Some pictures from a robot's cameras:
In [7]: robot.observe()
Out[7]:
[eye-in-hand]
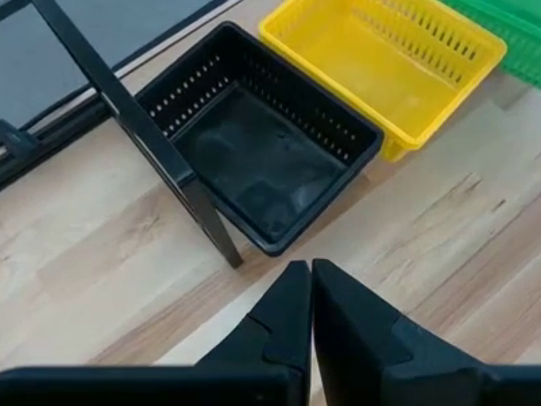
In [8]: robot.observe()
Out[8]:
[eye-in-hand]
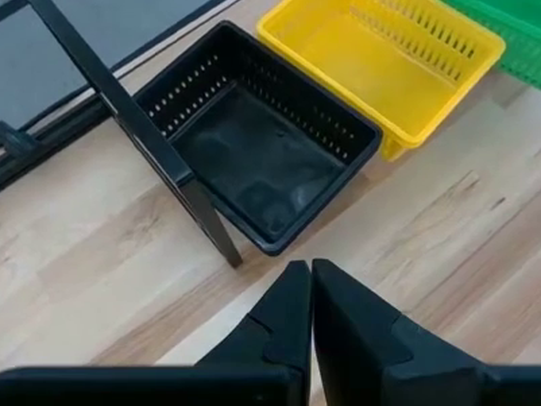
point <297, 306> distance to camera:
7.8 centimetres.
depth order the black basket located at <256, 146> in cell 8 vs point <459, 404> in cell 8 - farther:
The black basket located at <256, 146> in cell 8.
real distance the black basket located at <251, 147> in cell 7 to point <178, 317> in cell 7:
15.8 centimetres.
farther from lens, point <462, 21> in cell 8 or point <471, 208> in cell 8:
Point <471, 208> in cell 8.
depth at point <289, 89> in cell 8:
33.8 centimetres.
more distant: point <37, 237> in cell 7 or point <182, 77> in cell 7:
Point <37, 237> in cell 7.
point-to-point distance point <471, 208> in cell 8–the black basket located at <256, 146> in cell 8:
19.8 centimetres.
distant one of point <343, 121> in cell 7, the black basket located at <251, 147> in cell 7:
The black basket located at <251, 147> in cell 7.
